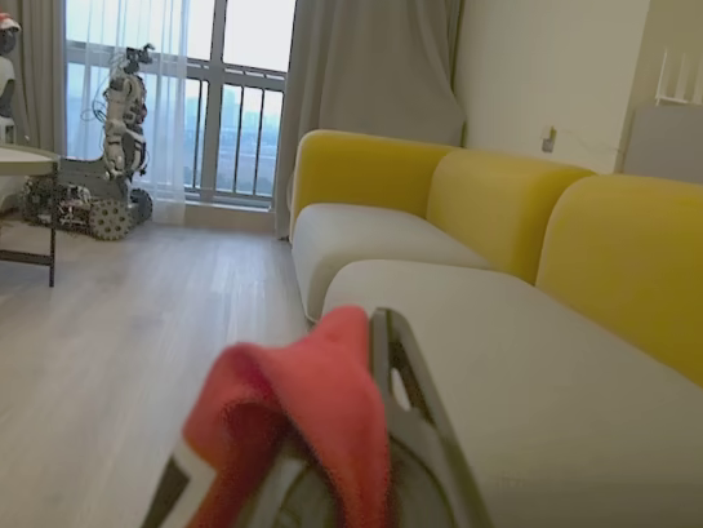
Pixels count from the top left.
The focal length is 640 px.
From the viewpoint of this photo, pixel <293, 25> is 3.7 m away.
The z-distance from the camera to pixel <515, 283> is 1.7 m.
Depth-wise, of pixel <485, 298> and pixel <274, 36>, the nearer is pixel <485, 298>.
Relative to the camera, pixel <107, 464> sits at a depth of 1.3 m.
